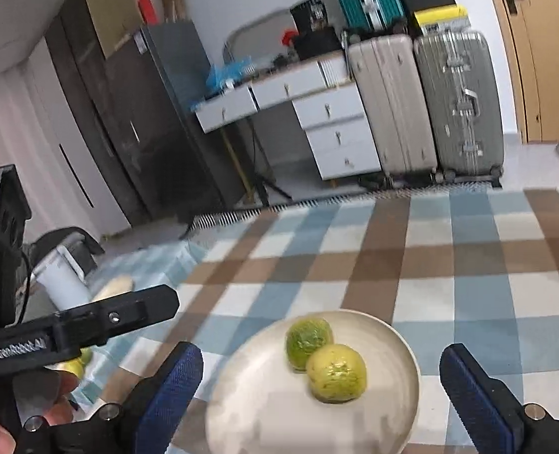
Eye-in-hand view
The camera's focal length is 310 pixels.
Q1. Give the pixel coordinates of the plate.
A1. x=267, y=435

